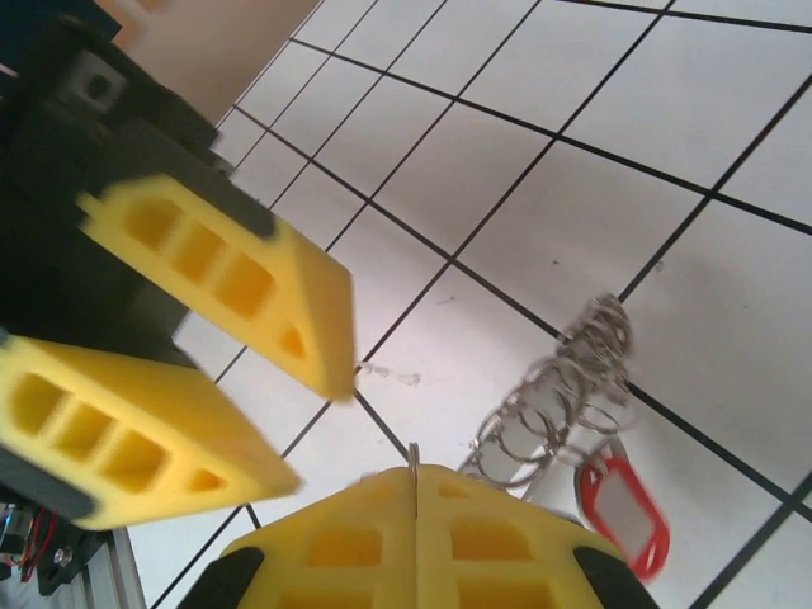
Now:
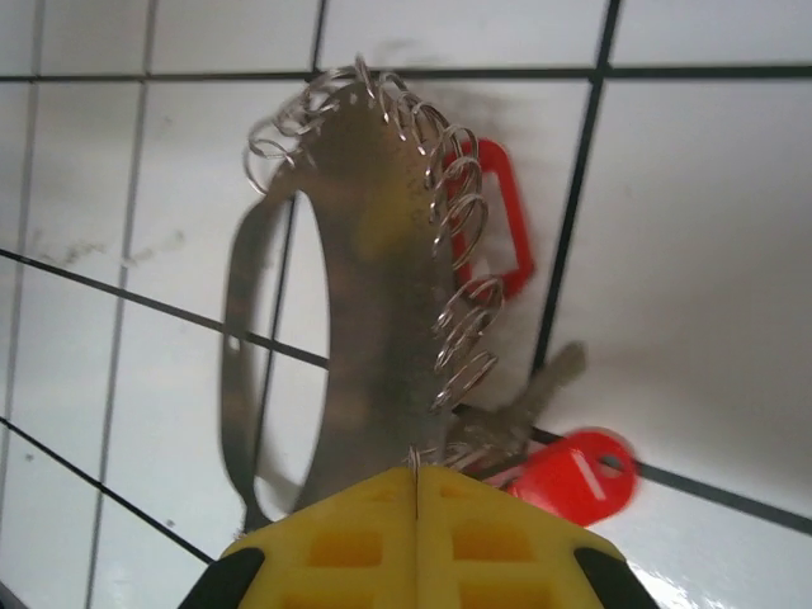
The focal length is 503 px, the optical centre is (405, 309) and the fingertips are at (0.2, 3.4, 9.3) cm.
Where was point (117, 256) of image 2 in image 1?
[359, 356]
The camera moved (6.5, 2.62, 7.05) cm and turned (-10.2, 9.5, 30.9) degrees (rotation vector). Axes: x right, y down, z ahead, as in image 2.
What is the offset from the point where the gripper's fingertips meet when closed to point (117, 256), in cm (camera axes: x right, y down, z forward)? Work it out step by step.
Same point in image 1: (359, 356)
Lens distortion: small
Without the rotation = (359, 356) rotated by (10.2, -9.5, -30.9) degrees = (285, 310)
Shift in x = 285 - 117 = 168 px
Pixels from centre = 285 - 405 = -120 px
Depth = (focal length · move right - pixels from centre · move ahead) / shift = (503 · 6.5 - (-120) · 7.05) / 168 = (3269.5 - (-846)) / 168 = 4115.5 / 168 = 24.5 cm
Right of the camera ≈ -14.2 cm
Down from the camera ≈ -2.6 cm
Offset = (right, down, depth) - fingertips = (-14.2, -2.6, 24.5) - (0.2, 3.4, 9.3) = (-14.4, -6.0, 15.2) cm
Between the fingers? no
